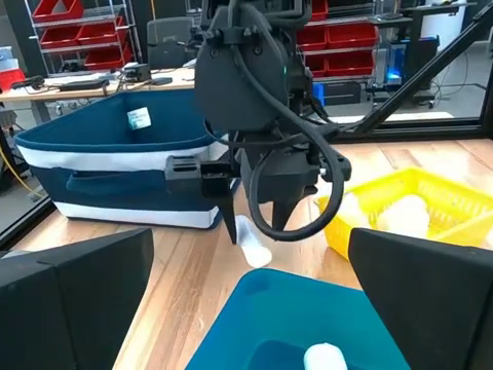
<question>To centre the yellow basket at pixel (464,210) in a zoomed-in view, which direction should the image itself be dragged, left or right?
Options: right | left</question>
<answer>left</answer>
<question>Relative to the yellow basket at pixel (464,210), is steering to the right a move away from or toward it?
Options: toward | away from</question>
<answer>toward</answer>
